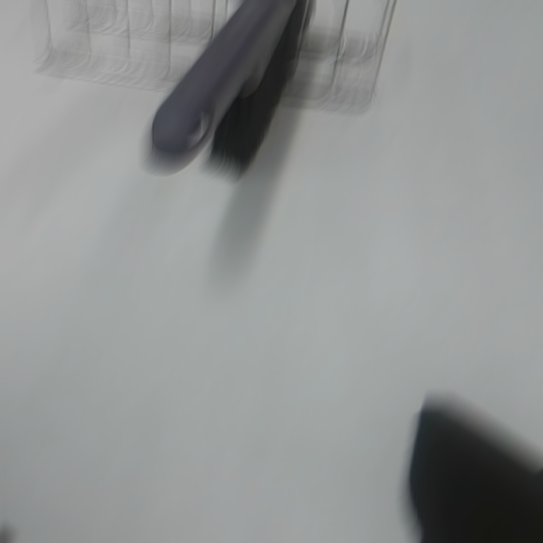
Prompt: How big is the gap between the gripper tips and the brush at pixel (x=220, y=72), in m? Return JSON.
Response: {"result_m": 0.288}

